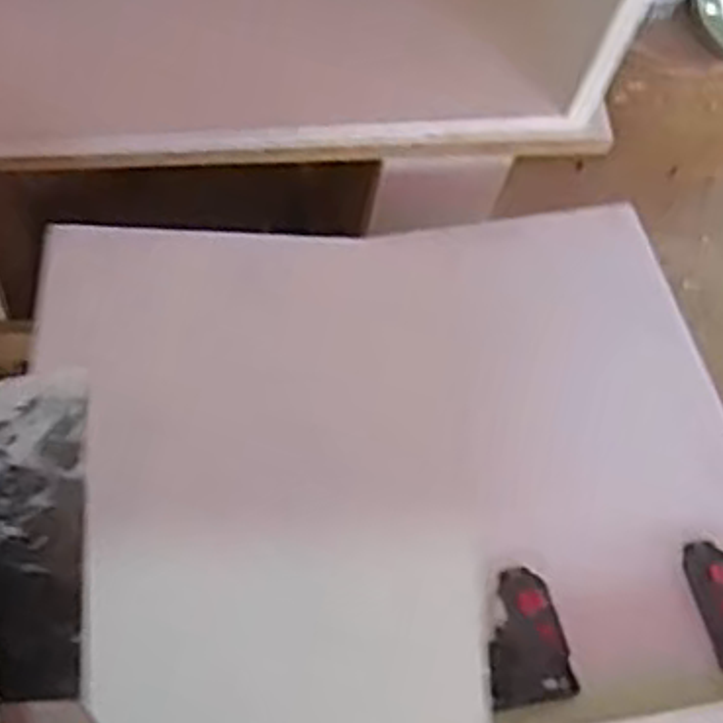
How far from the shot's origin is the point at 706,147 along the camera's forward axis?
140.4cm

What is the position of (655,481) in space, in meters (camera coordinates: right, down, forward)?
(0.206, 0.084, 0.826)

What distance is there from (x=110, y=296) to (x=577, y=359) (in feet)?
1.302

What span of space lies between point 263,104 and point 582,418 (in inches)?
17.93

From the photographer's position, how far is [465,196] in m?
1.047

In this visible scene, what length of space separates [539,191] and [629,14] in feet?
2.273

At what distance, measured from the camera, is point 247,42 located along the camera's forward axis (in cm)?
103.8

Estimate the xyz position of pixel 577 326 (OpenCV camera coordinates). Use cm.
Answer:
(15.3, -2.7, 82.3)

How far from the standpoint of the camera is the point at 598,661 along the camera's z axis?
77.8cm

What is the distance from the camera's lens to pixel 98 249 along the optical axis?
545 mm

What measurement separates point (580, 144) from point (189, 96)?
375mm

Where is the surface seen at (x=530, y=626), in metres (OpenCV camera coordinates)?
(0.110, 0.176, 0.772)

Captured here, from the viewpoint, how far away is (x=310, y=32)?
1.044 m

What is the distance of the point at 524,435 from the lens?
81.0cm

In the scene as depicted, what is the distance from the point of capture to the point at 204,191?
4.435ft

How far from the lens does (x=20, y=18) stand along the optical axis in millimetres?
939
